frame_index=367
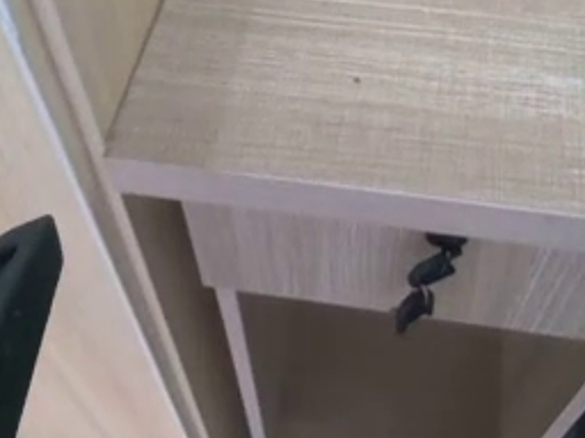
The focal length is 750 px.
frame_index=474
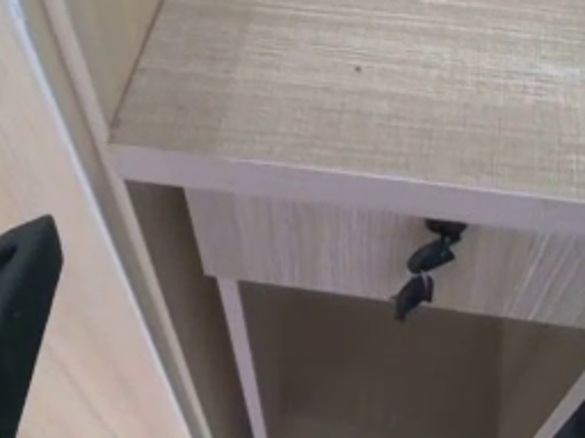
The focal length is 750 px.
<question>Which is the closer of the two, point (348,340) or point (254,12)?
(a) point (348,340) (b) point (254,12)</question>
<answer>b</answer>
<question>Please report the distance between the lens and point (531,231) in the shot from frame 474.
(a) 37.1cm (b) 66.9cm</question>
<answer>a</answer>
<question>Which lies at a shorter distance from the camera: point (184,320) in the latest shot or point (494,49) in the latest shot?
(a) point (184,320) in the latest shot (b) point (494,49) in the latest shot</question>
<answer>b</answer>
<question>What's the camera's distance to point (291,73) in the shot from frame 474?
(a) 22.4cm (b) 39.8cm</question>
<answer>b</answer>
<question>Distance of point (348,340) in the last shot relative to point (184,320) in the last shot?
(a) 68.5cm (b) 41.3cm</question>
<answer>b</answer>
